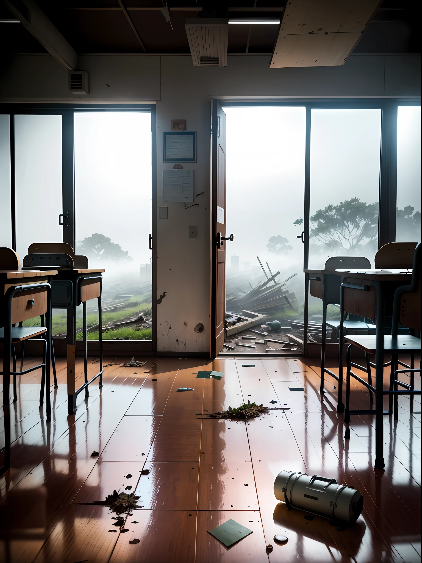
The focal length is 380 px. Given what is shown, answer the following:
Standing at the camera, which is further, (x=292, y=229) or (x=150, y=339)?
(x=292, y=229)

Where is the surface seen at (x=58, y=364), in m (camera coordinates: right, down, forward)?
(-1.44, 0.78, 3.56)

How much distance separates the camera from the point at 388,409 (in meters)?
2.43

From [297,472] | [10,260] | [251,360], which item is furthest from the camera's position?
[251,360]

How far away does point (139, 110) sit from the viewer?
13.0 ft

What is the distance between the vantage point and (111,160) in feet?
13.5

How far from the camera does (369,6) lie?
243cm

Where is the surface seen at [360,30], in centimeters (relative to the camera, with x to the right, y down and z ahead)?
(107, -180, 271)

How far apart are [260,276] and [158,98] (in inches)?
156

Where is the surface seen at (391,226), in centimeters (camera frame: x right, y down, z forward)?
(185, -57, 387)

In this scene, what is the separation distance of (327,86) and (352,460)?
137 inches

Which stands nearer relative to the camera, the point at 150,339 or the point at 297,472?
the point at 297,472

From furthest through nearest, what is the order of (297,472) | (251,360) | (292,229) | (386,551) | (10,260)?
1. (292,229)
2. (251,360)
3. (10,260)
4. (297,472)
5. (386,551)

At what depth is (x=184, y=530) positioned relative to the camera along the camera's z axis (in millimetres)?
1276

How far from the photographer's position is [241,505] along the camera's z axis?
142 cm

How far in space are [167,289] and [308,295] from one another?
146 cm

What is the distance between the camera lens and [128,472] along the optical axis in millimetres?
1653

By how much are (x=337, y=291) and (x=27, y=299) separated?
6.62 feet

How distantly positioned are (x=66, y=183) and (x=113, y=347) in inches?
69.6

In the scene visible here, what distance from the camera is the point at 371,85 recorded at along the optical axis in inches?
149

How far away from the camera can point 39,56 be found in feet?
12.4

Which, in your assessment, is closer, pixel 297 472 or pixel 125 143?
pixel 297 472

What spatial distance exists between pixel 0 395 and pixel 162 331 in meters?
1.64
